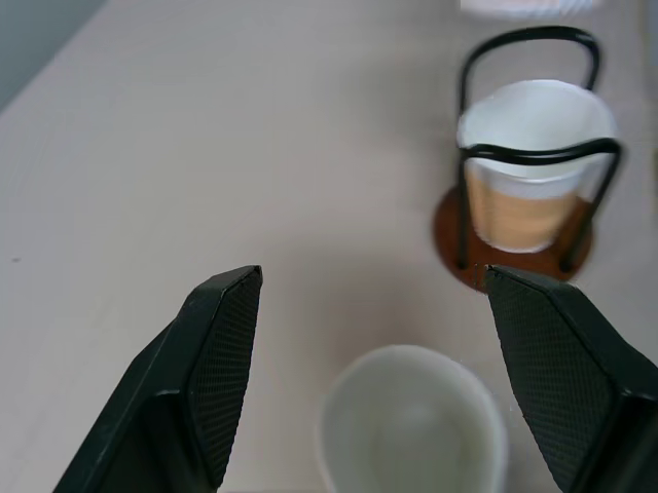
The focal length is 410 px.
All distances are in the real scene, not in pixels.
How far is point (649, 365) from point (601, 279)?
21.9 centimetres

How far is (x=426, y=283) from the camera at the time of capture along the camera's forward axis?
27.3 centimetres

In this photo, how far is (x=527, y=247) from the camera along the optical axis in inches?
9.80

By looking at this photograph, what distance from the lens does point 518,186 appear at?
0.19 meters

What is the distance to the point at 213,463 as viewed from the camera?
6.9 cm

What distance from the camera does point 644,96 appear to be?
0.994 ft

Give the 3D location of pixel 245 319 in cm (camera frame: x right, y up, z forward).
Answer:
(-1.8, -1.6, 8.9)

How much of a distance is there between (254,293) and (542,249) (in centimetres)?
21.9

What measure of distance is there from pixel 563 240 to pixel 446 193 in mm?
85

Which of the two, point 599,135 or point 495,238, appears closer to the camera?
point 599,135

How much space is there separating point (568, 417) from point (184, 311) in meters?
0.07

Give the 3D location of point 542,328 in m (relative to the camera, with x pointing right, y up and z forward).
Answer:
(0.041, -0.015, 0.077)

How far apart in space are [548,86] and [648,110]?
0.525 feet

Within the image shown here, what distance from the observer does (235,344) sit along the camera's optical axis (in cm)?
8.1

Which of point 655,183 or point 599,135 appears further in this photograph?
point 655,183

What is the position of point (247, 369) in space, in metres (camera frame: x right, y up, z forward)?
(-0.018, -0.027, 0.090)

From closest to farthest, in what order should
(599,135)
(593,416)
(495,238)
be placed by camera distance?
(593,416) → (599,135) → (495,238)

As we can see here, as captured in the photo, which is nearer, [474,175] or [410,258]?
[474,175]

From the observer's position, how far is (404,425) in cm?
22.2

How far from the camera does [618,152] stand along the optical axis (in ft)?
0.61

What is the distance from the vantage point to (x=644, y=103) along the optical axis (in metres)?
0.30

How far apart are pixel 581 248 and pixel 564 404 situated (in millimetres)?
221

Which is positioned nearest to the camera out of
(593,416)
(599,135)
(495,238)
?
(593,416)
